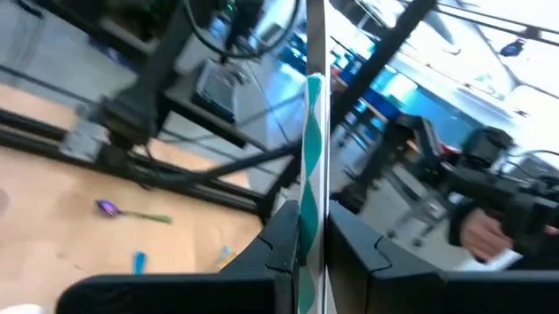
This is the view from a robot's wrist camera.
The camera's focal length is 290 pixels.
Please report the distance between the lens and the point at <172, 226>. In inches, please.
21.6

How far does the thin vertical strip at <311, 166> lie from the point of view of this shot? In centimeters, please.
8.9

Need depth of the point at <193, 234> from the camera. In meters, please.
0.563

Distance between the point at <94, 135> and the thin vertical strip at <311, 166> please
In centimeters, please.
62.3

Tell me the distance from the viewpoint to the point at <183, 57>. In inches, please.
37.1

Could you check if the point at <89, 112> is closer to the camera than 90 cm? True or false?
true

